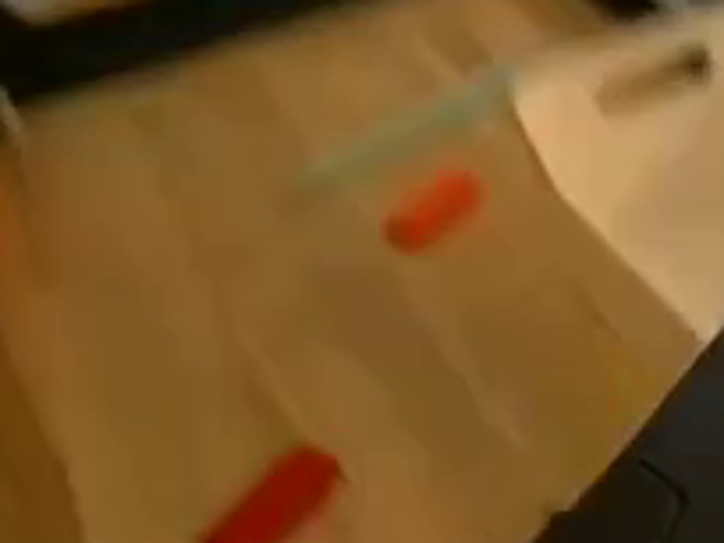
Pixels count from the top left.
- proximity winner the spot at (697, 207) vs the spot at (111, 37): The spot at (697, 207)
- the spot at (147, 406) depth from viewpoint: 46.8 cm
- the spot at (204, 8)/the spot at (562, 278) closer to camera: The spot at (562, 278)
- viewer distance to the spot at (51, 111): 67.3 cm
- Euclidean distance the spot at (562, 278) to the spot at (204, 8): 33.6 cm
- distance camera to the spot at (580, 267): 44.5 cm
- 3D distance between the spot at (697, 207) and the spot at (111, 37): 37.3 cm
